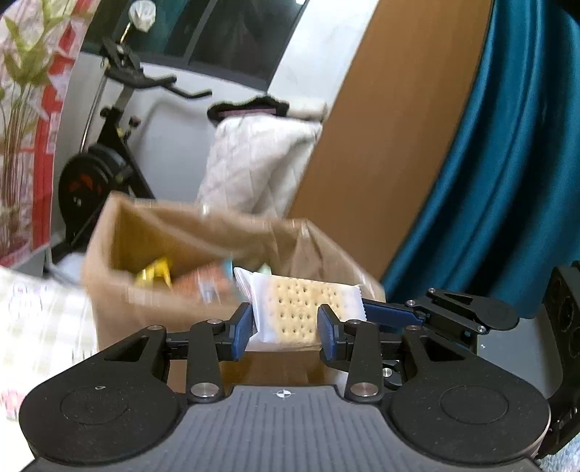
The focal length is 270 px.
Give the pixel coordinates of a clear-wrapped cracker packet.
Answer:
[294, 309]

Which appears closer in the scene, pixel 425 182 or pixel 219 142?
pixel 425 182

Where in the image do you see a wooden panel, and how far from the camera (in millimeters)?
[392,145], 600 millimeters

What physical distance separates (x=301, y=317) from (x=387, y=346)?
0.237 feet

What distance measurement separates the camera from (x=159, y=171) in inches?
49.76

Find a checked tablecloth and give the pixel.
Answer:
[40,320]

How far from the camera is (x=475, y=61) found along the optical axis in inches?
18.86

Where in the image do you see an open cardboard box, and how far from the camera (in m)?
(152, 232), 0.334 m

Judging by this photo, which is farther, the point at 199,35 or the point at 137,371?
the point at 199,35

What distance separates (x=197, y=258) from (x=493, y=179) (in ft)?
2.213

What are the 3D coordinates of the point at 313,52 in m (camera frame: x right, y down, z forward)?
(0.110, -0.874, 1.006)

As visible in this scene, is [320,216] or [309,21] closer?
[320,216]

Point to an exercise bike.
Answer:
[109, 145]

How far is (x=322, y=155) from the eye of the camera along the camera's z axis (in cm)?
62.0

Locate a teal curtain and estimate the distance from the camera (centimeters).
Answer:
(507, 163), 47.9 centimeters

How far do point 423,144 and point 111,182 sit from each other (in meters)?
1.151

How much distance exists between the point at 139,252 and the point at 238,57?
49.92 inches

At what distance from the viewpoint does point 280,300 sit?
15.7 cm

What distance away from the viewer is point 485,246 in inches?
20.85

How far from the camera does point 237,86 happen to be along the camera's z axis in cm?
108.5

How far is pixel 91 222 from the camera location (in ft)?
3.442

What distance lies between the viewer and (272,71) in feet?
3.817

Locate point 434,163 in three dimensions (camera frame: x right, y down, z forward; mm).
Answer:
(375, -211, 609)
